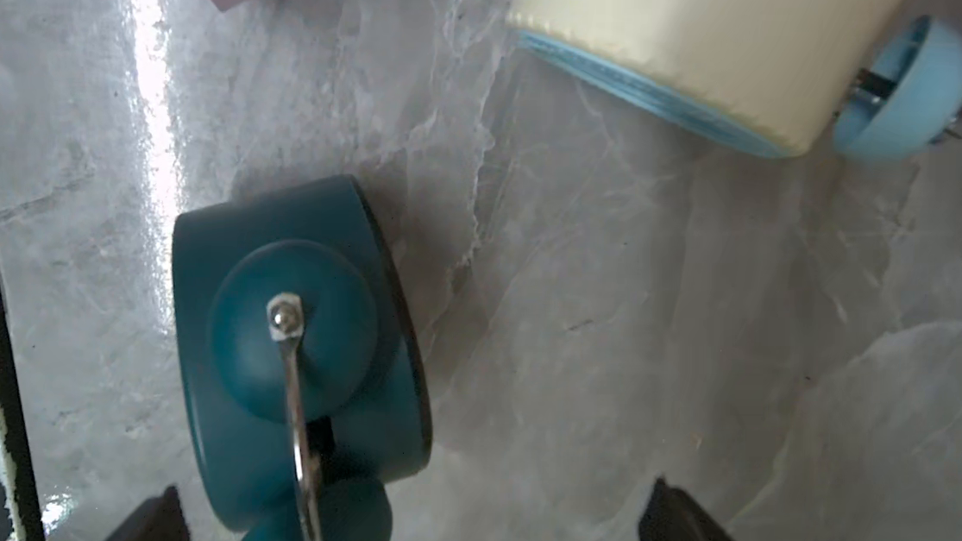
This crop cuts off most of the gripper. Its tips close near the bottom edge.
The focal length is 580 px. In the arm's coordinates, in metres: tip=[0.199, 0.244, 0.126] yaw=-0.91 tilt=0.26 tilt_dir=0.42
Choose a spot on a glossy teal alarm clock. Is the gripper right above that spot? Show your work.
Glossy teal alarm clock: pixel (303, 379)
Spot straight below the gripper: (391, 391)
Error right in the image ≈ -0.019 m
Error up in the image ≈ 0.012 m
Image right, in the arm's axes = (cos(yaw), sin(yaw)) = (cos(-0.91), sin(-0.91)) = (0.614, -0.790)
Image up, in the arm's axes = (-sin(yaw), cos(yaw)) = (0.790, 0.614)
Move = error right × image right + error up × image up = -0.019 × (0.614, -0.790) + 0.012 × (0.790, 0.614) = (-0.002, 0.022) m
Target = tip + move = (0.199, 0.244) + (-0.002, 0.022) = (0.197, 0.266) m
Length of the move = √((-0.002)² + 0.022²) = 0.022 m
Lined up (within 0.02 m)? 0.022 ≥ 0.02, so no
